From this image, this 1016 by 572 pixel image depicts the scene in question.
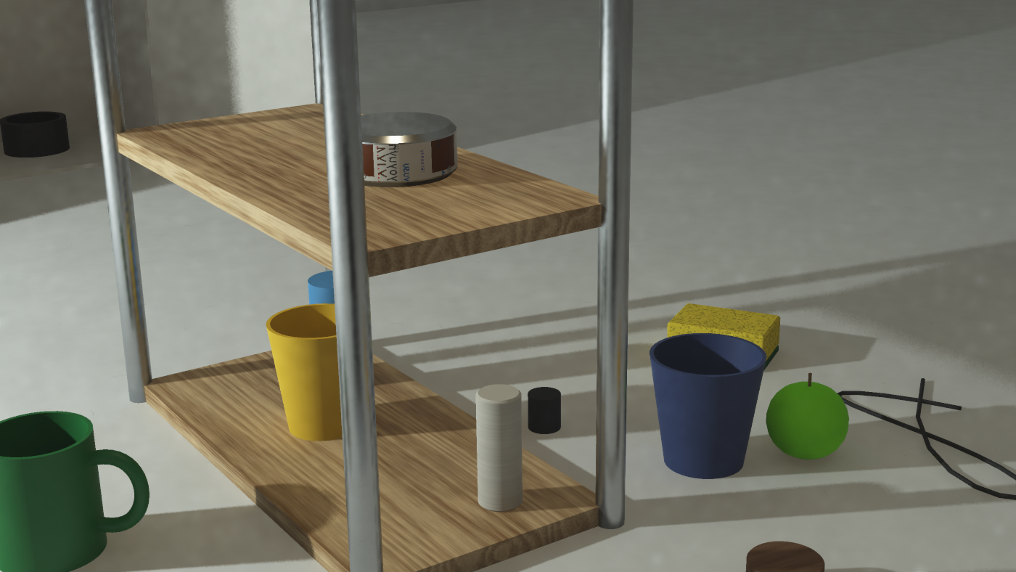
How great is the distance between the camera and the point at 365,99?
2.361 m

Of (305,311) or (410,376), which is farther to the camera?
(410,376)

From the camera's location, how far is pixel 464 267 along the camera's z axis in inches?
58.60

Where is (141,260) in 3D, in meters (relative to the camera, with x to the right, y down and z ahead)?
(-0.408, -0.028, 1.525)

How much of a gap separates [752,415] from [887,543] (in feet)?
0.458

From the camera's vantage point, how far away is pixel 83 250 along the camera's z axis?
1.566 m

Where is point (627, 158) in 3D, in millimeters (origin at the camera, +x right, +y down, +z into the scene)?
(75, -80, 861)

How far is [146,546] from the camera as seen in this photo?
0.930 m

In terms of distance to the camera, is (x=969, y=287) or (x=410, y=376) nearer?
(x=410, y=376)

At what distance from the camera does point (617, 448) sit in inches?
36.41

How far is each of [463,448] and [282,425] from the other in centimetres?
15.1

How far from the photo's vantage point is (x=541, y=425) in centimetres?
108.7

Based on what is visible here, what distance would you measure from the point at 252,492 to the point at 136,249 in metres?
0.255

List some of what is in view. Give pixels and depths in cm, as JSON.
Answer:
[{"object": "mug", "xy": [57, 493], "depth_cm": 88.1}, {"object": "cup", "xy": [308, 369], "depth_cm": 102.0}]

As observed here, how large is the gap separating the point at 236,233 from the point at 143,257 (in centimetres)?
12.5

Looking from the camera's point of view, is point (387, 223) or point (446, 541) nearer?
point (387, 223)

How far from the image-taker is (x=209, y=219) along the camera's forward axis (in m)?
1.677

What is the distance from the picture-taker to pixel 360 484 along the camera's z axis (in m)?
0.813
